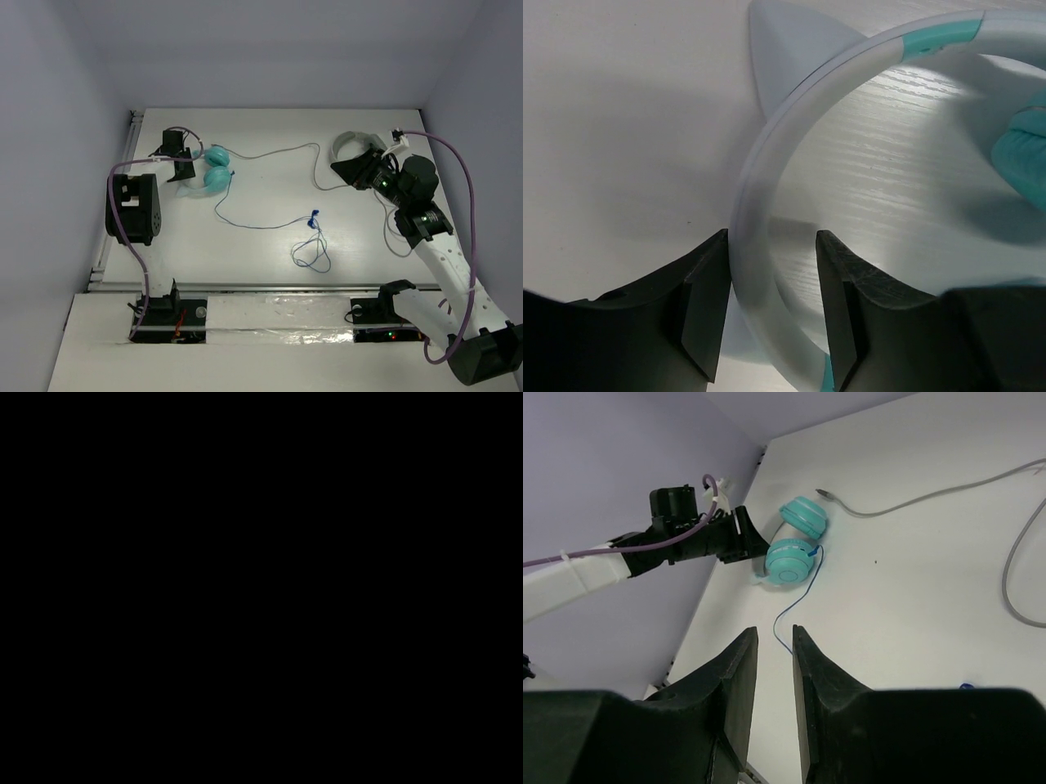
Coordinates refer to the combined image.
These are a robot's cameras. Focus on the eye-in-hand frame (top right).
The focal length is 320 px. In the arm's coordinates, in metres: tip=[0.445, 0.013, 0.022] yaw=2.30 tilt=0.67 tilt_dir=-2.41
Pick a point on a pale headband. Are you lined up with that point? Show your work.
Pale headband: at (757, 204)
Where the gripper would land if it went straight down: (774, 233)
Gap right in the image ≈ -0.006 m
Gap up in the image ≈ 0.017 m
Image right, in the arm's axes = (cos(yaw), sin(yaw)) = (cos(2.30), sin(2.30)) = (-0.666, 0.746)
Image up, in the arm's axes = (-sin(yaw), cos(yaw)) = (-0.746, -0.666)
Move = gap right × image right + gap up × image up = -0.006 × (-0.666, 0.746) + 0.017 × (-0.746, -0.666) = (-0.009, -0.016) m
New position = tip + move = (0.445, 0.013) + (-0.009, -0.016) = (0.436, -0.003) m
Distance to move = √((-0.009)² + (-0.016)²) = 0.018 m
Lined up (within 0.02 m)? 0.018 < 0.02, so yes
